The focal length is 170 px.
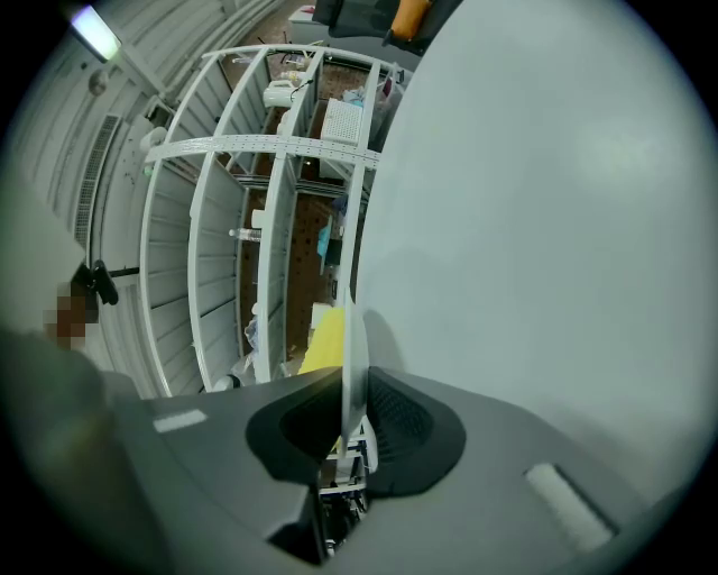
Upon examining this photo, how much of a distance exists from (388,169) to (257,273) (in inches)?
57.94

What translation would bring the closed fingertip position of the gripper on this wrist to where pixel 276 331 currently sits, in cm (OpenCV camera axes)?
(-58.5, 27.5, 98.8)

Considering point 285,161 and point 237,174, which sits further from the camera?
point 237,174

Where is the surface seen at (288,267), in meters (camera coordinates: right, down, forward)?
(-0.612, -0.146, 1.370)

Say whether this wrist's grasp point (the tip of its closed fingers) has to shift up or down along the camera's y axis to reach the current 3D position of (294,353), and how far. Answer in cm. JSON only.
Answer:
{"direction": "down", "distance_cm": 36.8}

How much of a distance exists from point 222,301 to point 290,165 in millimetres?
1029

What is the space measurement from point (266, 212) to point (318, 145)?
17.32 inches

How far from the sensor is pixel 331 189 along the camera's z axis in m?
1.27

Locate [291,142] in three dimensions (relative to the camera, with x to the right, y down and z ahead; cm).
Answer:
(-35.8, -73.3, 68.0)

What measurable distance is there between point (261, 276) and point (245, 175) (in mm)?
1009

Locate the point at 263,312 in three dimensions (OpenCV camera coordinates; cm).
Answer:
(-50.1, 14.2, 79.2)

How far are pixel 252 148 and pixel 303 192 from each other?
605 mm

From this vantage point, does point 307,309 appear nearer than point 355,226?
No

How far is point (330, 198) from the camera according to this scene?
135.7 centimetres

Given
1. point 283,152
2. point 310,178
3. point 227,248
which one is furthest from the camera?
point 310,178

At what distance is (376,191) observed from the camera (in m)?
0.23

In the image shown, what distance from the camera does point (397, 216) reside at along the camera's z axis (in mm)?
158

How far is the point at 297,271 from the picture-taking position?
1.40 m

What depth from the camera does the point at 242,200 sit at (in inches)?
44.35

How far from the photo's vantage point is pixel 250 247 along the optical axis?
1.28 meters

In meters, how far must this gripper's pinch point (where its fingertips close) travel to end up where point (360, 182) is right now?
0.91

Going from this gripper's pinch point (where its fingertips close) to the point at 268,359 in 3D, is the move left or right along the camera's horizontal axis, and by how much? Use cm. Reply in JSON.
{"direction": "left", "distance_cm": 51.0}

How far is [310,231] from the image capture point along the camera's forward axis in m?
1.38

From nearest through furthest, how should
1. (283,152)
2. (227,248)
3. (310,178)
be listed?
(283,152)
(227,248)
(310,178)

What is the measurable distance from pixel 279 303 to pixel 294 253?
438 millimetres

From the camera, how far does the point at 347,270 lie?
2.871ft

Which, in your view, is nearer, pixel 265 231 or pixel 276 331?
pixel 265 231
